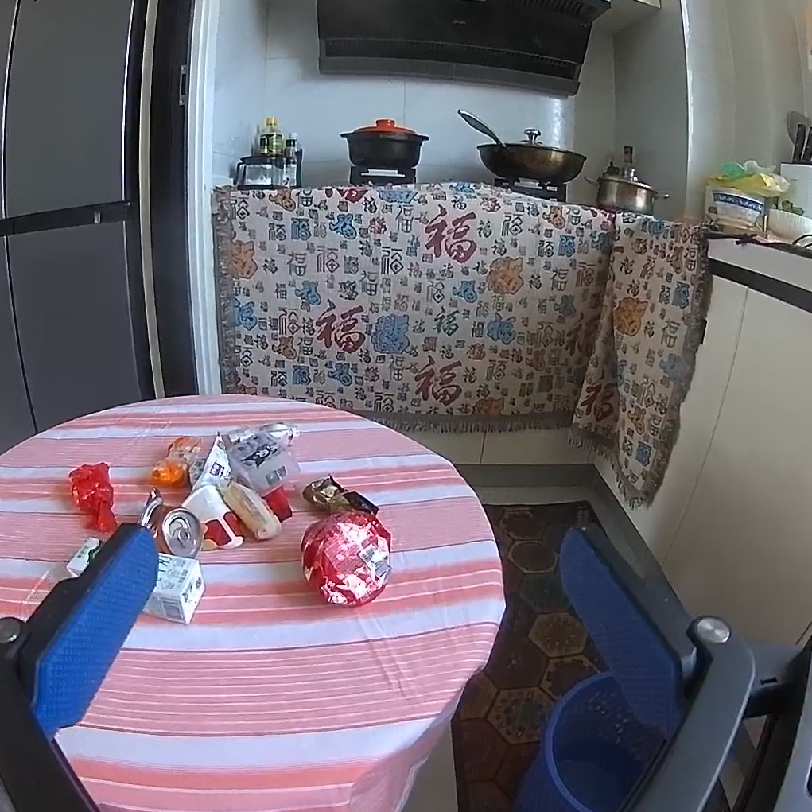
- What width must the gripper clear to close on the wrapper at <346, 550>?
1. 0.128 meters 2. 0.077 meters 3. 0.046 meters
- 2.
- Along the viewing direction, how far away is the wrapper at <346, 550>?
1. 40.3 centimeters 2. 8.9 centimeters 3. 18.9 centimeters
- 1.
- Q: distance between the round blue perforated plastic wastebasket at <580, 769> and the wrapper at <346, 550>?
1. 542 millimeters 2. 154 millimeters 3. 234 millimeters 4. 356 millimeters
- 1.
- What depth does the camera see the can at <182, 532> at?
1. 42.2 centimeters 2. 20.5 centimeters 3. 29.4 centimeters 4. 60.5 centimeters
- 1.
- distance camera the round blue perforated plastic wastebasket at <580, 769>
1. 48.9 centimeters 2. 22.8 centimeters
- 1.
